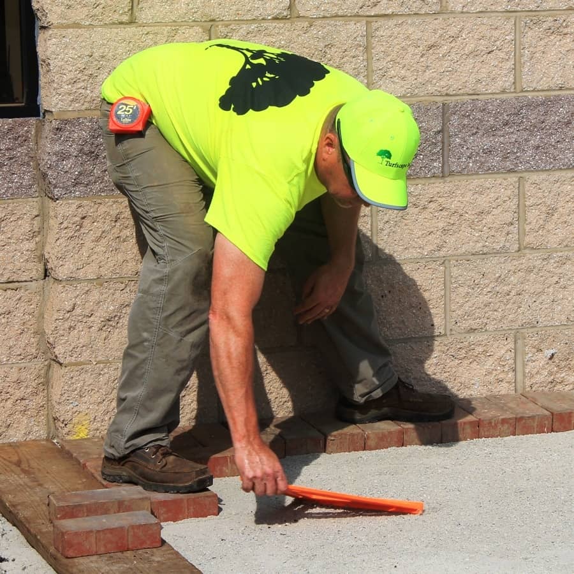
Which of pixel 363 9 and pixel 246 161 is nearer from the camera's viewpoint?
pixel 246 161

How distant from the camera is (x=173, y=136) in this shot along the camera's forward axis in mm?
7801

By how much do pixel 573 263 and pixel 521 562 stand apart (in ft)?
10.3

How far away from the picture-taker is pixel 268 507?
7672mm

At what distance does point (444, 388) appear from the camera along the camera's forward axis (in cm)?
965

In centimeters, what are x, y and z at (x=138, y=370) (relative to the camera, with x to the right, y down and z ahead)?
(-50, 28, 782)

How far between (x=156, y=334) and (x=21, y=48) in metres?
1.79

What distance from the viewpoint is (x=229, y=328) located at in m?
6.76

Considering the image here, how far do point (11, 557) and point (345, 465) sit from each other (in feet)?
5.88

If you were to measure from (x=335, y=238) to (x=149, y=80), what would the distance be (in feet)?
3.21

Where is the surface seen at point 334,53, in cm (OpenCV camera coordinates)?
(18, -89, 896)

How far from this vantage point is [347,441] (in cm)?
880

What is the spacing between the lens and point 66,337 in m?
8.69

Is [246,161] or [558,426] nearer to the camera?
[246,161]

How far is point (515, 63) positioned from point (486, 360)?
1.25 meters

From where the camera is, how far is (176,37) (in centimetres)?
865

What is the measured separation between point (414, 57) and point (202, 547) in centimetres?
276

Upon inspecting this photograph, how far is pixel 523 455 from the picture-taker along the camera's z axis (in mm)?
8711

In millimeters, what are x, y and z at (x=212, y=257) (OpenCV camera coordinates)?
(-248, -97, 7809)

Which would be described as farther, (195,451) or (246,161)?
(195,451)

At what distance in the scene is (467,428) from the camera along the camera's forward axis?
9.05 m
